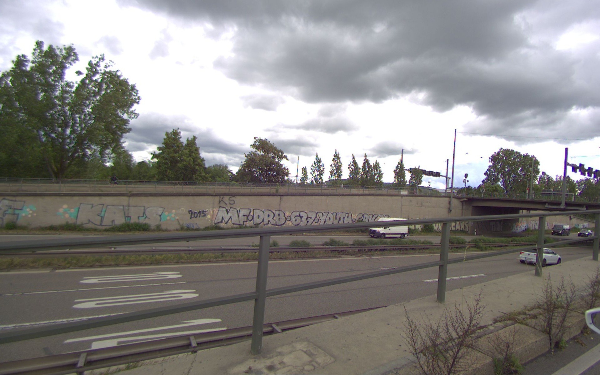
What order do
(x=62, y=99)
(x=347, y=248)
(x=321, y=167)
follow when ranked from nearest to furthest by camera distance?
(x=347, y=248) → (x=62, y=99) → (x=321, y=167)

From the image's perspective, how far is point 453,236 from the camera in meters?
31.7

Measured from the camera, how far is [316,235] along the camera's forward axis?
1379 inches

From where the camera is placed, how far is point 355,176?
2293 inches

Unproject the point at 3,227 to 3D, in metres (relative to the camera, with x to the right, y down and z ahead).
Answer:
(-23.67, 2.83, 24.35)

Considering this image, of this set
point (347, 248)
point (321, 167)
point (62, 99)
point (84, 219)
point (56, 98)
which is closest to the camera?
point (347, 248)

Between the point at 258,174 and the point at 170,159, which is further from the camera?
the point at 258,174

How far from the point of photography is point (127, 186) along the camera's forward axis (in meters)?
34.8

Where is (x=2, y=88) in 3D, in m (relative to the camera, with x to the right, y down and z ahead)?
(-27.48, -8.89, 28.22)

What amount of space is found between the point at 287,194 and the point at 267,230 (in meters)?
5.45

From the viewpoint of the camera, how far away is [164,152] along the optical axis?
3942 cm

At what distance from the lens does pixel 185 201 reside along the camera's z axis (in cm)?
3188

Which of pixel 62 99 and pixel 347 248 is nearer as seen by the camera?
pixel 347 248

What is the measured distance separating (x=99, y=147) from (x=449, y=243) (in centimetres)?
4585

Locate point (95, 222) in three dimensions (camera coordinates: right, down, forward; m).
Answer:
(-18.85, 2.85, 28.00)

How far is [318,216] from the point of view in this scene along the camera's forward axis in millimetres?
40760

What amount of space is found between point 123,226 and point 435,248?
1159 inches

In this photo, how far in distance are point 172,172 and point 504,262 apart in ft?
121

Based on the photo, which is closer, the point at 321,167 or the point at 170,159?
the point at 170,159

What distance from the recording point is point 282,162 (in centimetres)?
4880

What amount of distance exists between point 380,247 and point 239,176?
91.6 ft

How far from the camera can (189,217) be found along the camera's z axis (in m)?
32.1

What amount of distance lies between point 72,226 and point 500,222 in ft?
246
